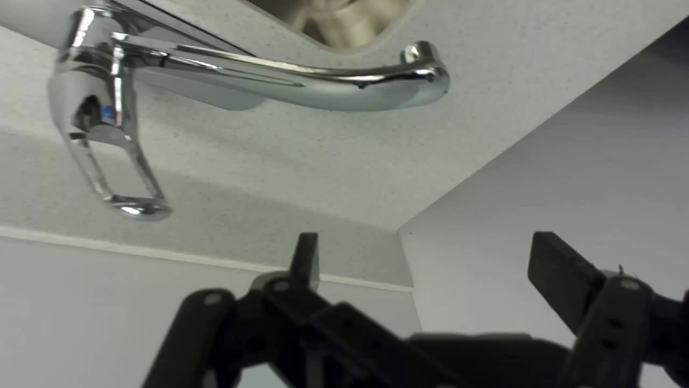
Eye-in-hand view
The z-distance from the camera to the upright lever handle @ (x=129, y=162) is 241 millimeters.
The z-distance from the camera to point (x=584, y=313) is 122 millimeters.
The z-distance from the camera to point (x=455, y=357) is 89 millimeters.
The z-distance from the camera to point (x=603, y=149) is 592 millimeters.
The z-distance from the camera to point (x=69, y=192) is 345 millimeters.
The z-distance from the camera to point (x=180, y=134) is 389 millimeters.
